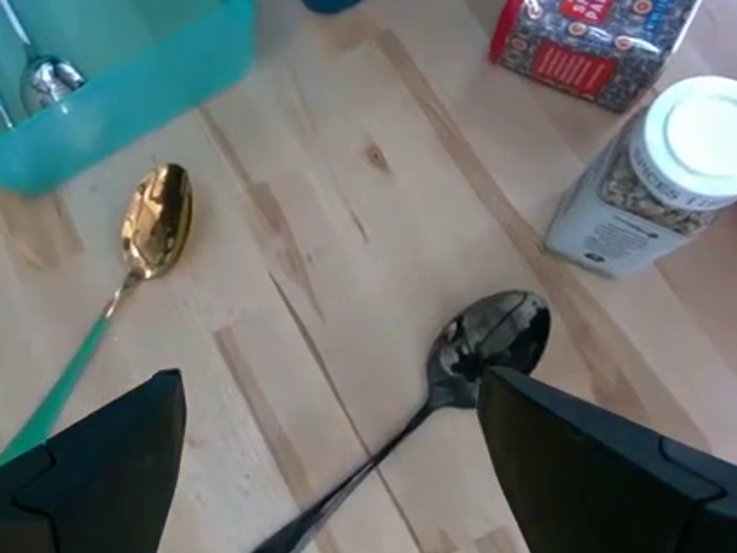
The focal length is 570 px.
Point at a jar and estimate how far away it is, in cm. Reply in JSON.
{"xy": [698, 151], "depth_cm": 18.9}
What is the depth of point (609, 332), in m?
0.28
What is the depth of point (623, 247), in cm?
24.6
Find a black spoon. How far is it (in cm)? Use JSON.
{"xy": [497, 334], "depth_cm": 26.5}
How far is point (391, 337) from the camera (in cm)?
29.6
